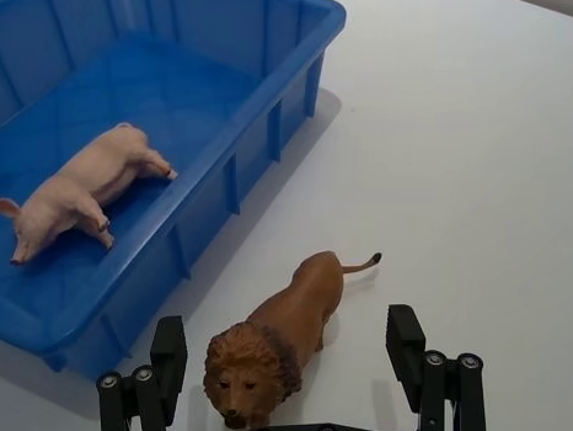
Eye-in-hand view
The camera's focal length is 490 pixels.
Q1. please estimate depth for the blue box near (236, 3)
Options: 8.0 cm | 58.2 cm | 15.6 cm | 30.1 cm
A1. 30.1 cm

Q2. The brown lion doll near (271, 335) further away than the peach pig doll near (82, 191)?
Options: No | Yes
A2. No

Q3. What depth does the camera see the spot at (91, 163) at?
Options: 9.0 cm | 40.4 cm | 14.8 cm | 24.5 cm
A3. 24.5 cm

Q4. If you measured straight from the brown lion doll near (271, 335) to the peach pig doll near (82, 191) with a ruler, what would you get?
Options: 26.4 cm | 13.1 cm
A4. 13.1 cm

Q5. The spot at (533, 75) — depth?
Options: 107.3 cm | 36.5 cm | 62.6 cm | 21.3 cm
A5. 36.5 cm

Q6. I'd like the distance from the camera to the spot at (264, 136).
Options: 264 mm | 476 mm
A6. 264 mm

